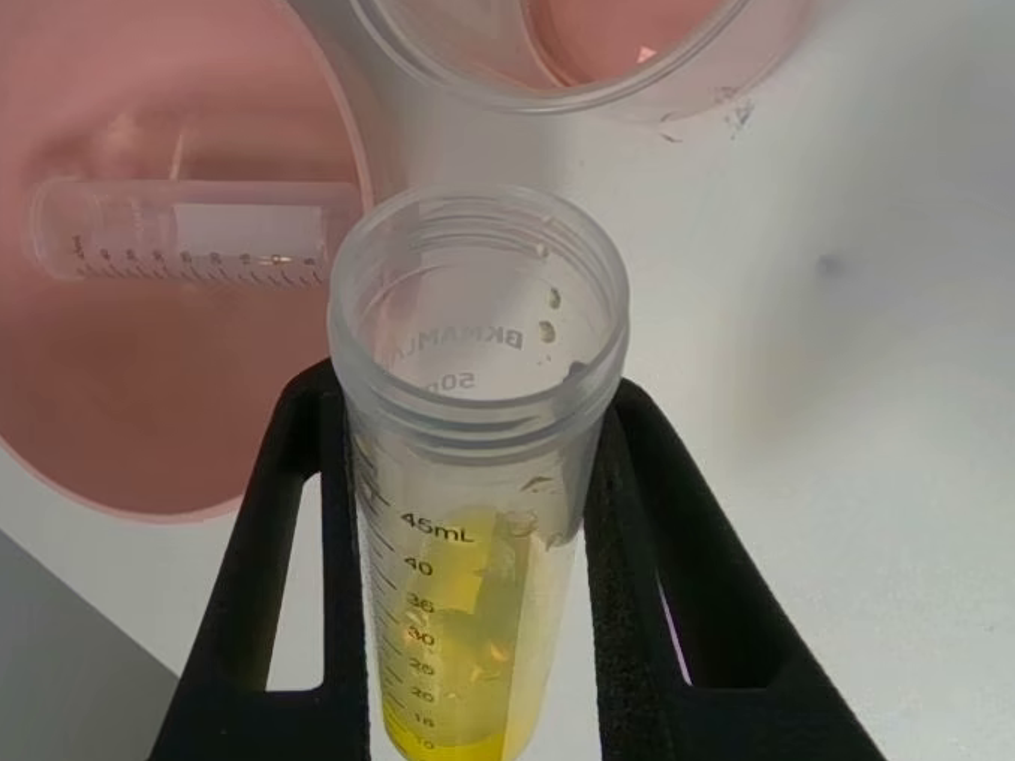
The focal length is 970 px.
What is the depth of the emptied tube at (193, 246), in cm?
26.9
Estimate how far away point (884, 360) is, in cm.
24.3
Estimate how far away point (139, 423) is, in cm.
29.5
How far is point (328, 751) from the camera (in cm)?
7.5
